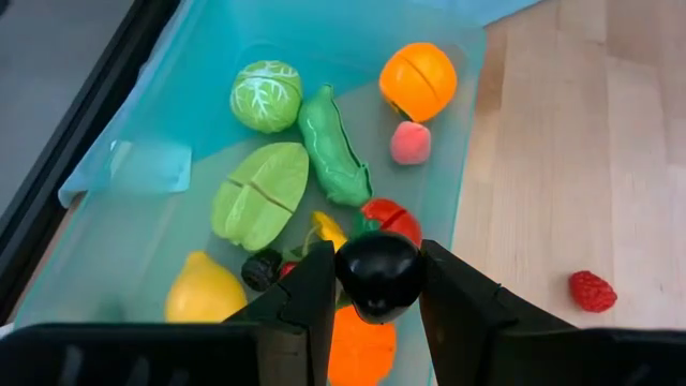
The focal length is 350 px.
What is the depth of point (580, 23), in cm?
32.5
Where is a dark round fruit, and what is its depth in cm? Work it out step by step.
Pixel: (377, 276)
Edge pixels: (360, 235), (406, 309)
Span in the image = √((406 − 360)² + (309 − 235)²) = 87 px
Physical span ≈ 2.3 cm
Distance = focal length × physical span ÷ span in the image = 350 × 2.3 ÷ 87 = 9.3 cm
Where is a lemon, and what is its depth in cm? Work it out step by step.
Pixel: (206, 290)
Edge pixels: (172, 286), (242, 286)
Span in the image = 242 − 172 = 70 px
Physical span ≈ 3.7 cm
Distance = focal length × physical span ÷ span in the image = 350 × 3.7 ÷ 70 = 18.5 cm
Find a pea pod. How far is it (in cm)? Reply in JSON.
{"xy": [333, 161], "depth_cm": 22.3}
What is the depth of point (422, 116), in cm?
24.3
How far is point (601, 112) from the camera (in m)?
0.29
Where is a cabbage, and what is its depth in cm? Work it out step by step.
Pixel: (266, 95)
Edge pixels: (255, 130), (276, 61)
Span in the image = √((276 − 255)² + (130 − 61)²) = 72 px
Physical span ≈ 4.8 cm
Distance = focal length × physical span ÷ span in the image = 350 × 4.8 ÷ 72 = 23.3 cm
